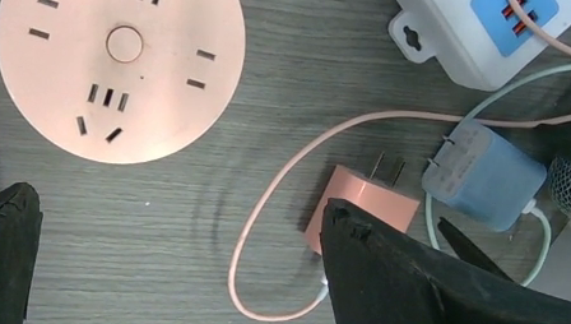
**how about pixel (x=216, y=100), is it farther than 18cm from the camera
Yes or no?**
yes

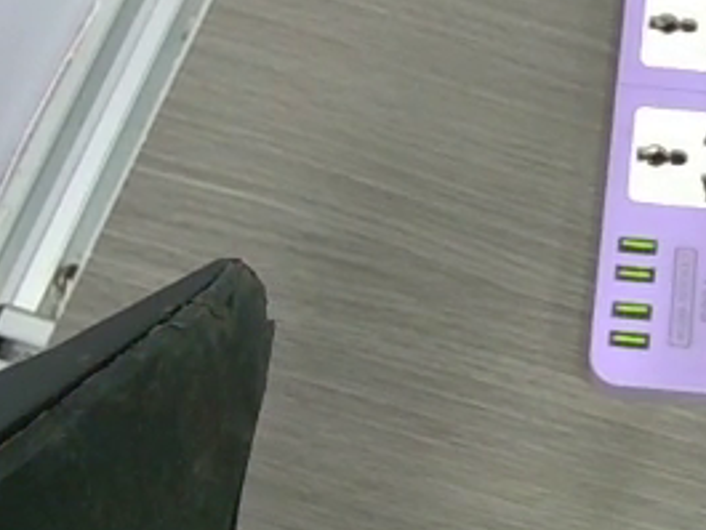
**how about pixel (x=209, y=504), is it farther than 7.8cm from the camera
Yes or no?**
yes

